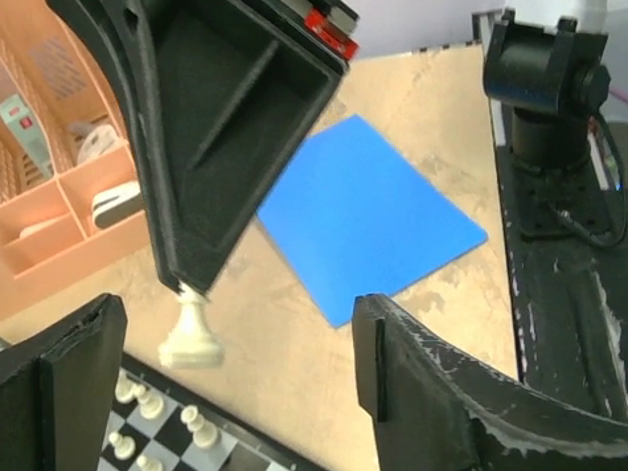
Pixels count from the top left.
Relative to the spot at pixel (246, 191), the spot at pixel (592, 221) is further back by 12 in.
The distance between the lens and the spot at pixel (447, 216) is 21 in.
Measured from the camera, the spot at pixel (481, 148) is 23 in away.
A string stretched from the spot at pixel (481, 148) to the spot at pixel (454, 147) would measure 1 in.
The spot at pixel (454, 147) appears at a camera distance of 24 in.
